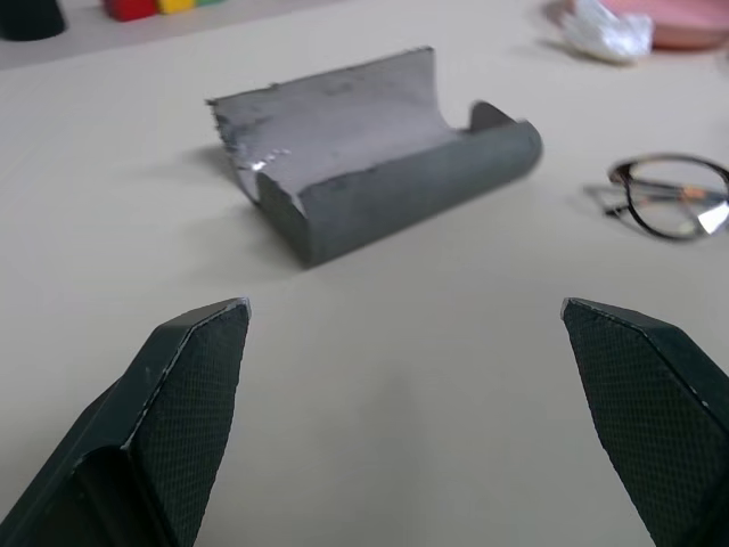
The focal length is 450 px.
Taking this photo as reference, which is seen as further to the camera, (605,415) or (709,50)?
(709,50)

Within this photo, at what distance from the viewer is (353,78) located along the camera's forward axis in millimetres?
280

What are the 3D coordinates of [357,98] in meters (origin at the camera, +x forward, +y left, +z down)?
(0.293, 0.006, -0.117)

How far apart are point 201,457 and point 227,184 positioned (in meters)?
0.206

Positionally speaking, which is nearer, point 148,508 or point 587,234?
point 148,508

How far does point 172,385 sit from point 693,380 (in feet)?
0.245

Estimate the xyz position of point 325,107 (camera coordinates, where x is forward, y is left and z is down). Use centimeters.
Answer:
(28.3, 2.6, -10.7)

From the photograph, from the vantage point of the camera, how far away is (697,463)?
6.1cm

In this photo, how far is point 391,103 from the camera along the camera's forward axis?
304 mm

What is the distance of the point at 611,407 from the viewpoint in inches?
3.25

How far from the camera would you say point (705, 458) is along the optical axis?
0.059 metres

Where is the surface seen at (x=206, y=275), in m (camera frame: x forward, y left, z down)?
(0.201, 0.071, -0.001)

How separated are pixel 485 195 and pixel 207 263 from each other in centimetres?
15.2

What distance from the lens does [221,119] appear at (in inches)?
9.63

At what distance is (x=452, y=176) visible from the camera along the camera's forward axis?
0.758ft

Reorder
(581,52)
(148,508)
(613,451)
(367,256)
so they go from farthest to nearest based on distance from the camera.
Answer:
(581,52) > (367,256) > (613,451) > (148,508)

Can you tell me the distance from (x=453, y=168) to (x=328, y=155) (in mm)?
85

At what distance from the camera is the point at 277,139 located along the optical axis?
265mm

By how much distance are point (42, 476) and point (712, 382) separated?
0.089 meters

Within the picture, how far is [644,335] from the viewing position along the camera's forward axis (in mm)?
73

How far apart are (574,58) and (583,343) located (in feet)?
1.296

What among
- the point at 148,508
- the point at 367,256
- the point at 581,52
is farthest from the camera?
the point at 581,52
